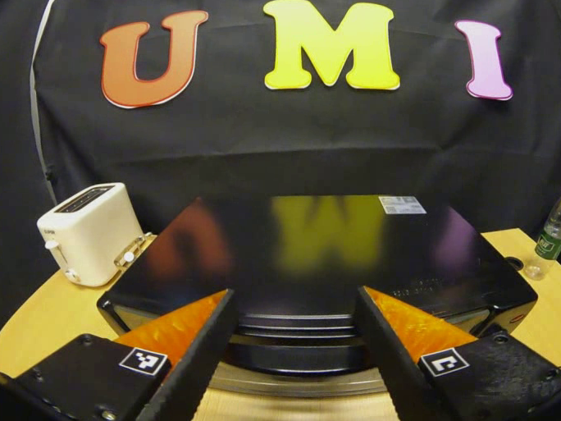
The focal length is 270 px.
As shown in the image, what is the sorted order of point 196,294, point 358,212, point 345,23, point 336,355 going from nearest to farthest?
point 336,355, point 196,294, point 358,212, point 345,23

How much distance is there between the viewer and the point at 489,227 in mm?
569

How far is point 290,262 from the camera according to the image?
182 mm

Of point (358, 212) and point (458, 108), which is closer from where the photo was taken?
point (358, 212)

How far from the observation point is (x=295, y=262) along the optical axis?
182 millimetres

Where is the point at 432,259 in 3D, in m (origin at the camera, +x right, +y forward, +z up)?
(0.110, 0.165, -0.043)

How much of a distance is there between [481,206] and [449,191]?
0.125 meters

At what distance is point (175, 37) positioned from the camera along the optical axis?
18.79 inches

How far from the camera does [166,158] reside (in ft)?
1.901

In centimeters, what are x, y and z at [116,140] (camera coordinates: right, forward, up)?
(-42.2, 55.1, 19.0)

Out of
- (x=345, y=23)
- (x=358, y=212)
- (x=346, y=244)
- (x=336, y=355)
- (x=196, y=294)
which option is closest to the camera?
(x=336, y=355)

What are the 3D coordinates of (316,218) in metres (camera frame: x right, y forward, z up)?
(0.032, 0.234, -0.009)

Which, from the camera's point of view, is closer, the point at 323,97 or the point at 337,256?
the point at 337,256

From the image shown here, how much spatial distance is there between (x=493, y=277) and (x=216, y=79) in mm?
636

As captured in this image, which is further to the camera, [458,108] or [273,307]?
[458,108]

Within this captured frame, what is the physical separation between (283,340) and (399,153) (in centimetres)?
56.2

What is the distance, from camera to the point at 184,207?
0.621 meters

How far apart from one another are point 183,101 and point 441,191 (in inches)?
26.82

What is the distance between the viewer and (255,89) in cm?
53.7

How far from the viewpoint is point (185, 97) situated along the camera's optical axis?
535mm

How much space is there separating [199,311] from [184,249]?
0.092 metres

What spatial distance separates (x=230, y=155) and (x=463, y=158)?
0.573 metres

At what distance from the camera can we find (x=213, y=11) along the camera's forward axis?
0.459m
